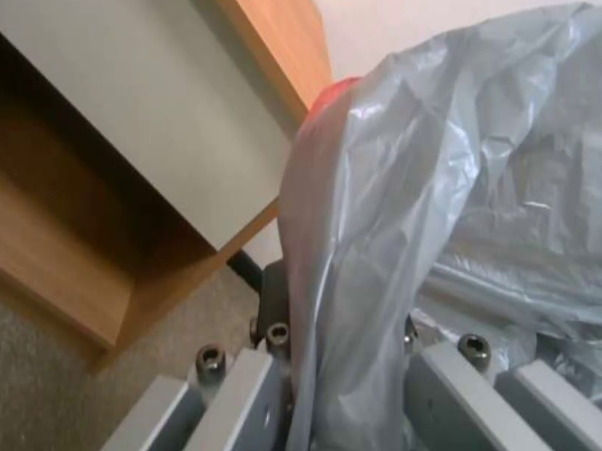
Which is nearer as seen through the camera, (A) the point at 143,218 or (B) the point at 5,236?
(B) the point at 5,236

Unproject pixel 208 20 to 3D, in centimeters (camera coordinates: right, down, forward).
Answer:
(-7.5, -12.4, 29.1)

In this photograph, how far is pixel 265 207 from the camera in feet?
1.264

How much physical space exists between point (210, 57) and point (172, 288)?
0.817ft

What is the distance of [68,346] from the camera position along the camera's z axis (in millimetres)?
498

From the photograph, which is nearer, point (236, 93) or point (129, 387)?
point (236, 93)

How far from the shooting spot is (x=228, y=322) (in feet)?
2.549

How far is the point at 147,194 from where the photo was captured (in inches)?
25.66

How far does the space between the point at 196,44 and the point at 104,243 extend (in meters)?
0.347

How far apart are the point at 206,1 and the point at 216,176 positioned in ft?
0.415

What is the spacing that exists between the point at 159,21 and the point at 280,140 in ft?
0.420

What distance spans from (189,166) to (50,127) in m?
0.327

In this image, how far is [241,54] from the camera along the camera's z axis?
1.006 feet

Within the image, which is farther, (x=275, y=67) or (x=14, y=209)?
(x=14, y=209)

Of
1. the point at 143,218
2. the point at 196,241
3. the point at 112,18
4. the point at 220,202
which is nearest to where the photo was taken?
the point at 112,18

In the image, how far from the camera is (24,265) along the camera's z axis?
0.436 meters

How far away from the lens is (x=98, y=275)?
516mm

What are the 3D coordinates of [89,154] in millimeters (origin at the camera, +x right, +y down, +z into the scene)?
(-341, -85, 576)

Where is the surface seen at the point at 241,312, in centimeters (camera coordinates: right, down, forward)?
(-13.5, 14.8, 82.2)

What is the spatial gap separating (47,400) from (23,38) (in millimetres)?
343

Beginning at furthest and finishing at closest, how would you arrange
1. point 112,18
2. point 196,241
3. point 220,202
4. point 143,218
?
point 143,218 → point 196,241 → point 220,202 → point 112,18

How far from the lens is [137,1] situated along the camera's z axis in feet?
0.921

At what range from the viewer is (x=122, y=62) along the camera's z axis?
304 mm
